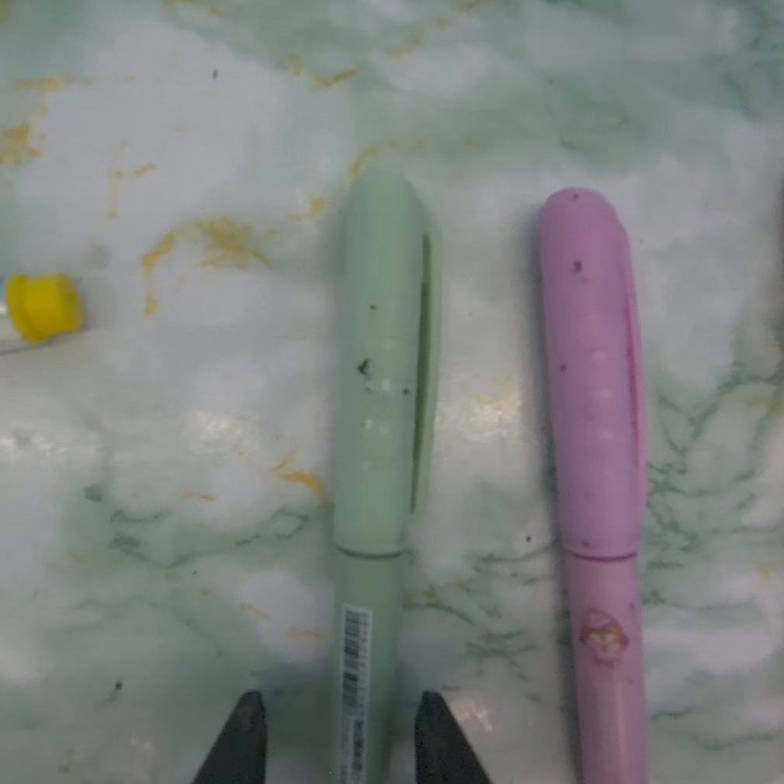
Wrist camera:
Getting the fingertips onto the yellow-ended white pen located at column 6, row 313 requires moving 1.9 inches left, 2.6 inches up and 0.6 inches forward.
